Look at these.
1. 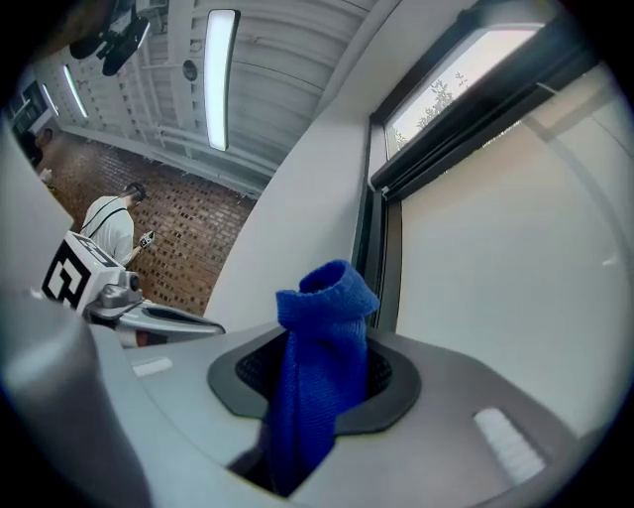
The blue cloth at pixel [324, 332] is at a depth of 71 millimeters.
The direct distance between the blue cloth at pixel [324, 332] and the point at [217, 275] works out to 1723 millimeters.
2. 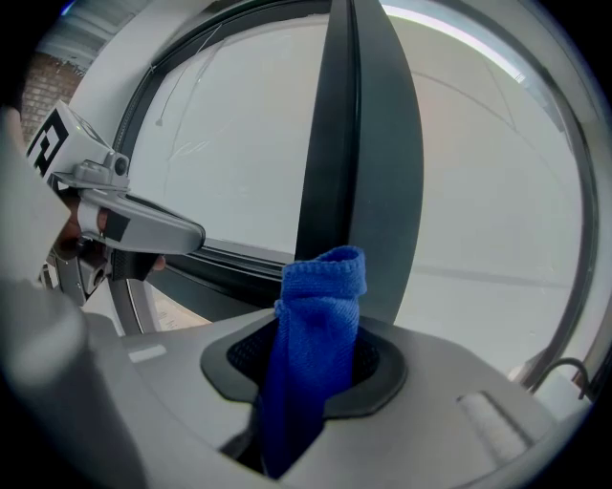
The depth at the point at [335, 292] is 75 millimeters.
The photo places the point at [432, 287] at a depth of 200 millimeters.
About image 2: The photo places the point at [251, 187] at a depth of 230 millimeters.
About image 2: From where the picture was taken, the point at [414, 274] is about 205 millimeters away.
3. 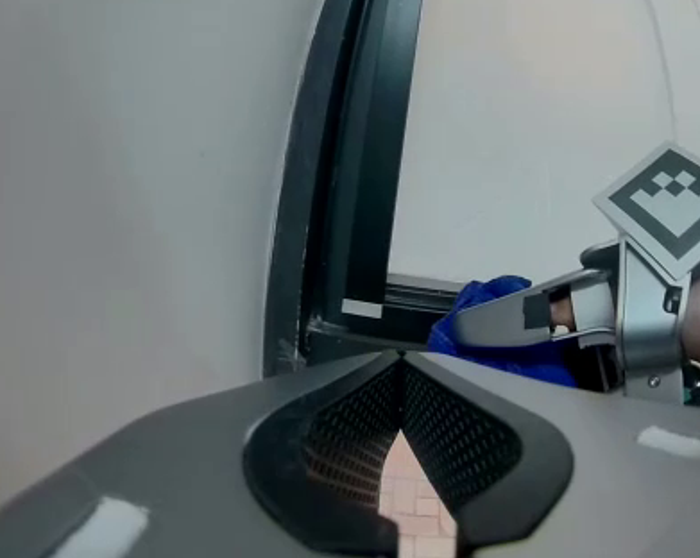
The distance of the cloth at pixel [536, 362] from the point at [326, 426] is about 118 millimeters.
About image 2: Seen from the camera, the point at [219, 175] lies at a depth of 240 millimeters.
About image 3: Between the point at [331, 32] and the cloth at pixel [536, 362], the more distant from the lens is the point at [331, 32].
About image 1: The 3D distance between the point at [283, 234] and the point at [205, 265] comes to 1538 millimeters.
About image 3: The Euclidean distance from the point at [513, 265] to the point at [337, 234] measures 201 millimeters.
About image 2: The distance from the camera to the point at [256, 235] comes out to 237 millimeters.
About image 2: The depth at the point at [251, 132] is 219 millimeters.
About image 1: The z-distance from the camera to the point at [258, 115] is 1178 millimeters.
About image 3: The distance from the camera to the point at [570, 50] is 201 millimeters.
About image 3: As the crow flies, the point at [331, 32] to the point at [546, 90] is 265 millimeters.
